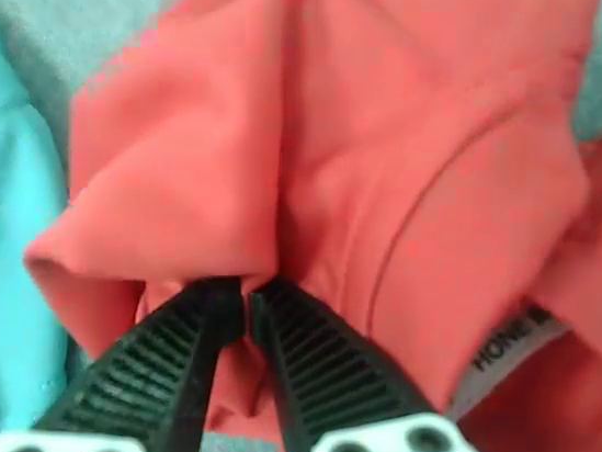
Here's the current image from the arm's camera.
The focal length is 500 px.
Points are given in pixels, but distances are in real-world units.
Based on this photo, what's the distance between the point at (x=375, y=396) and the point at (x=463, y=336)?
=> 2.1 centimetres
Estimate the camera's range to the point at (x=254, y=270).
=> 11.6 centimetres
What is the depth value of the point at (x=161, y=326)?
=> 10.0 centimetres
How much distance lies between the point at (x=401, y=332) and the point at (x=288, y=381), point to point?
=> 2.7 centimetres
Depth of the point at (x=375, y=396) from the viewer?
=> 8.8 centimetres
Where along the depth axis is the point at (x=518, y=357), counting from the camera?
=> 9.9 centimetres
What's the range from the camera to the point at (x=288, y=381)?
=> 9.1 centimetres
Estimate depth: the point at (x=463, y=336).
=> 9.6 centimetres
